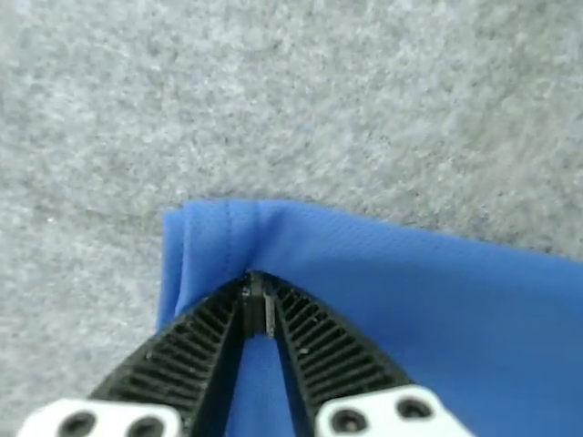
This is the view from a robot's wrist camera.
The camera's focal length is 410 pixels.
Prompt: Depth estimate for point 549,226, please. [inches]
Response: Maybe 4.6 in.

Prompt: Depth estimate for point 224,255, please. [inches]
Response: Maybe 4.5 in.

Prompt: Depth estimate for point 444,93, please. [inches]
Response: Maybe 4.4 in.

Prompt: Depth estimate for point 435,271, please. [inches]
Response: Maybe 4.6 in.

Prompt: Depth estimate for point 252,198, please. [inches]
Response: Maybe 4.6 in.

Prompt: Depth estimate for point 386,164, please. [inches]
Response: Maybe 4.5 in.

